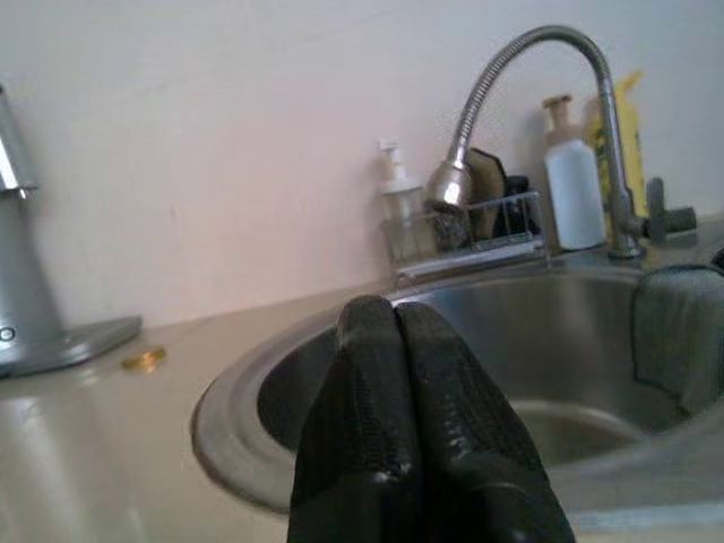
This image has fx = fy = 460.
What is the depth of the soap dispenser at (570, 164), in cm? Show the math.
Real span ≈ 18.3 cm
Edge pixels: (559, 97), (585, 248)
Span in pixels = √((585 - 559)² + (248 - 97)²) = 153 px
Distance from the camera = focal length · real span / span in pixels = 460 · 18.3 / 153 = 55.0 cm
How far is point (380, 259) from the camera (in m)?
0.649
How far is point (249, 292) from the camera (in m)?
0.687
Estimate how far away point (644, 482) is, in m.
0.173
